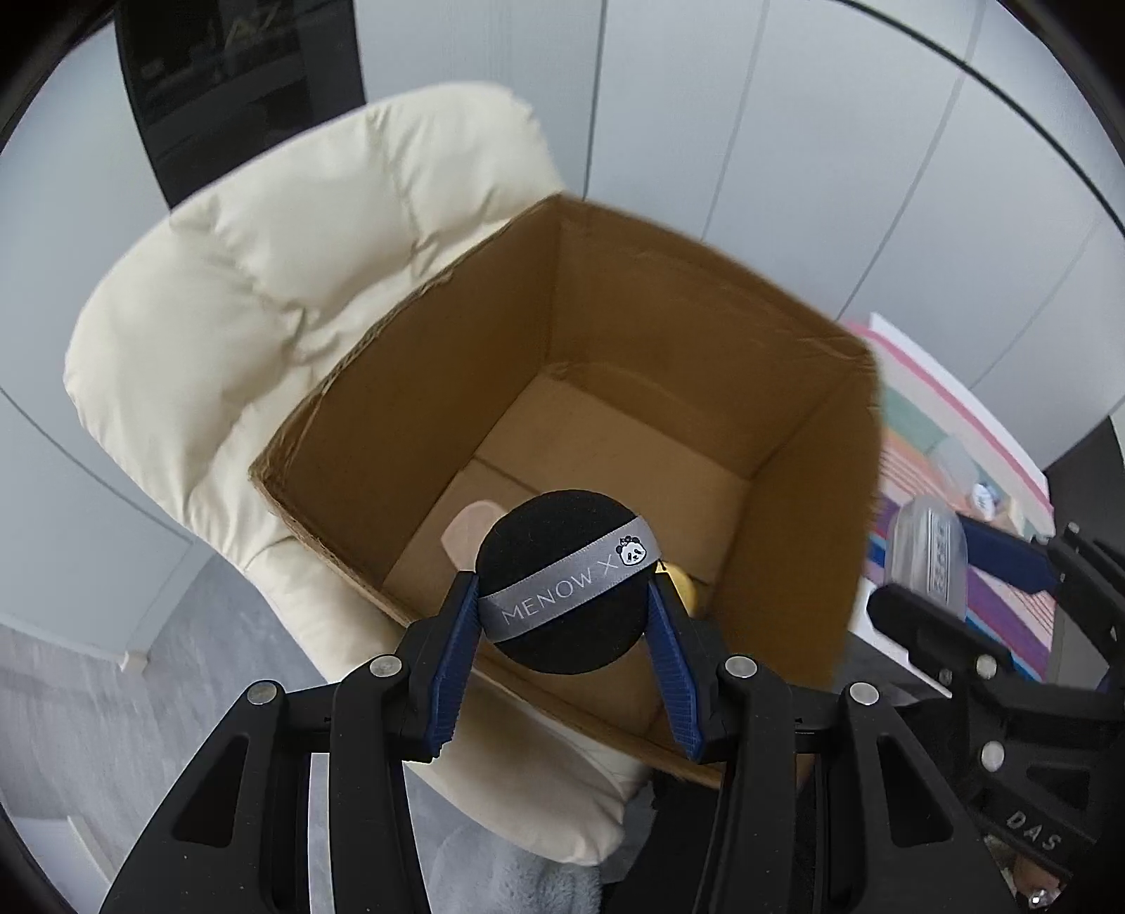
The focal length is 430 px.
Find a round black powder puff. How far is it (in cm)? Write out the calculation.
Pixel: (562, 548)
Opposite edges: (545, 673), (581, 490)
Apparent span = sqrt((581 - 545)^2 + (673 - 490)^2) = 187 px
Physical span: about 5.4 cm
Distance from the camera = focal length * physical span / apparent span = 430 * 5.4 / 187 = 12.4 cm
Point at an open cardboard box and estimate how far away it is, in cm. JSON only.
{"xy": [704, 297], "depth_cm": 30.1}
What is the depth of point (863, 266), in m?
0.830
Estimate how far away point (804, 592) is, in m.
0.212
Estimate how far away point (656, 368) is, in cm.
39.3
